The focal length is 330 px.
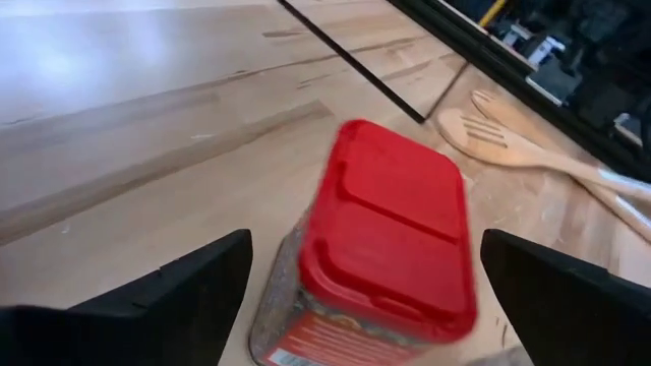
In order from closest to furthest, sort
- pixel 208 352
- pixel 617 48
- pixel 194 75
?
pixel 208 352
pixel 194 75
pixel 617 48

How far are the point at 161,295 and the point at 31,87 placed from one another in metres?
0.182

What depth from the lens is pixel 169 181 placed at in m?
0.167

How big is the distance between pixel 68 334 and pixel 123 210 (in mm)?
125

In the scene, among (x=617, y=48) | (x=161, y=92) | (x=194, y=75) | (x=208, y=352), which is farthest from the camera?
(x=617, y=48)

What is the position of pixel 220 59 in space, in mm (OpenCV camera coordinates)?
(-82, -96, 247)

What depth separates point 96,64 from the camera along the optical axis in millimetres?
198

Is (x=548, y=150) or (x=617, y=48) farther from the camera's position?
(x=617, y=48)

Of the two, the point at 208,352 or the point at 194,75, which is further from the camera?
the point at 194,75

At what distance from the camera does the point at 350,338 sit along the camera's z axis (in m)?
0.091

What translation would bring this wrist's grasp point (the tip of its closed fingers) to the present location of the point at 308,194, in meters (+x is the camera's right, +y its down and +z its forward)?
(-0.022, -0.015, 0.085)

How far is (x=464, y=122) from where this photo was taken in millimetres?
303

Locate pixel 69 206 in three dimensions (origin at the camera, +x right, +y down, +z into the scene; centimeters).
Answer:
(-11.2, 0.9, 14.1)

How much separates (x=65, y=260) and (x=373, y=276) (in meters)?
0.124

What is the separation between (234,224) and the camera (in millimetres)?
165

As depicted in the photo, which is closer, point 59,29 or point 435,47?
point 59,29

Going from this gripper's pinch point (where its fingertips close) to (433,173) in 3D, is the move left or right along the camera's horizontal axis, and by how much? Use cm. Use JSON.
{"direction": "right", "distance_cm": 2.4}

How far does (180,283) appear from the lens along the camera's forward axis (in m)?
0.066

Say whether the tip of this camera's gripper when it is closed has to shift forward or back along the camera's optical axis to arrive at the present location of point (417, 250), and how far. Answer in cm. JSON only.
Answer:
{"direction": "back", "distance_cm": 2.2}

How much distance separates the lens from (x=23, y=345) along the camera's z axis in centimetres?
3.6

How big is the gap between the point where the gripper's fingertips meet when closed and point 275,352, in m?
0.047

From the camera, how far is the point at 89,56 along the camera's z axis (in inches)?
7.87

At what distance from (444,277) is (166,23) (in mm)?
271

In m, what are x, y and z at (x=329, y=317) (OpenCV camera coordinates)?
(0.000, 0.034, 0.085)

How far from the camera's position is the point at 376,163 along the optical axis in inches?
4.00

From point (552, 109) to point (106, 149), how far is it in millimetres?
460
